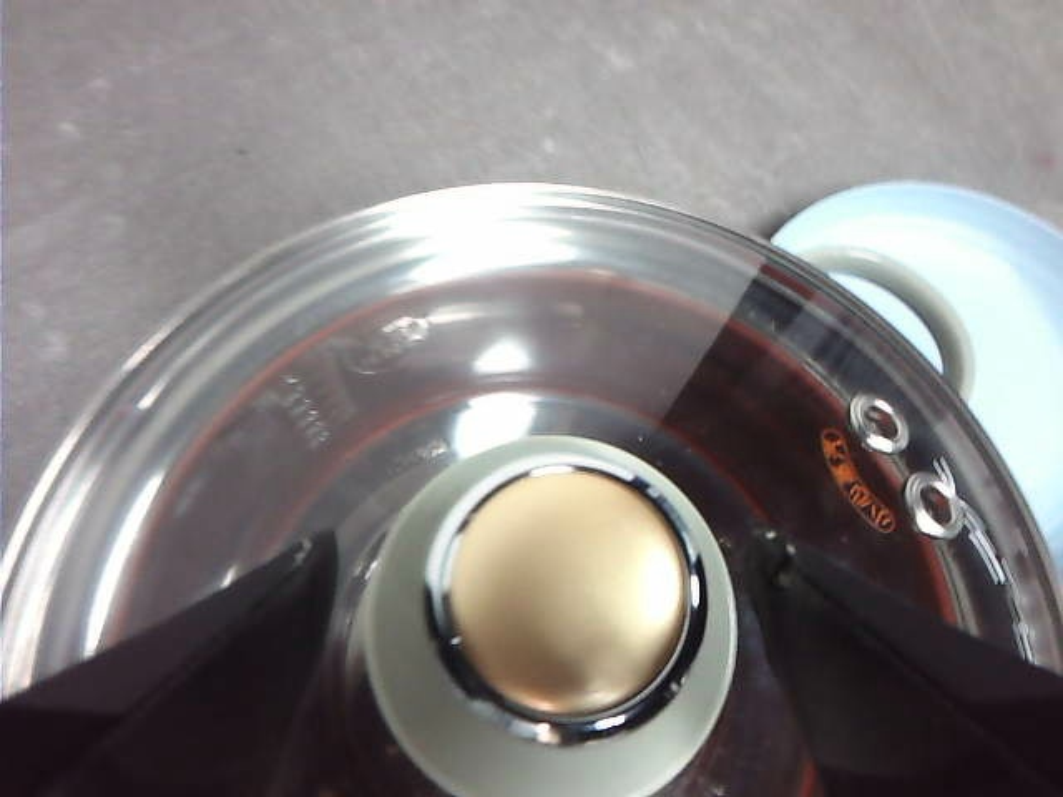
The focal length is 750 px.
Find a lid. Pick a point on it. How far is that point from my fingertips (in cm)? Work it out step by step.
Where the fingertips would meet: at (543, 551), depth ≈ 13.3 cm
Lid: at (455, 372), depth ≈ 24.0 cm
Forward = object depth - fingertip depth = 24.0 - 13.3 = 10.7 cm
Right of the fingertips ≈ -2.8 cm
Down from the fingertips ≈ -3.5 cm
Straight-line distance = √(forward² + right² + down²) = √(10.7² + (-2.8)² + (-3.5)²) = 11.6 cm
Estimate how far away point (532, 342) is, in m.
0.239
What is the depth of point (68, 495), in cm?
18.0
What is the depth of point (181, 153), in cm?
38.5
